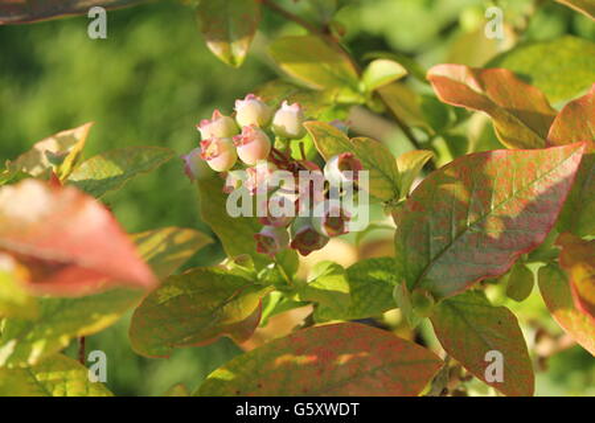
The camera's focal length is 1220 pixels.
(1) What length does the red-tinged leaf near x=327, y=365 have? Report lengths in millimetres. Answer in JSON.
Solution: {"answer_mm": 43}
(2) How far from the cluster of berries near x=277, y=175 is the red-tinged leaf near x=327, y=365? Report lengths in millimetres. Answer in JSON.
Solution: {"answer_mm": 41}
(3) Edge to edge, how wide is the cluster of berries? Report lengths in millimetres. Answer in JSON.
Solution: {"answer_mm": 35}
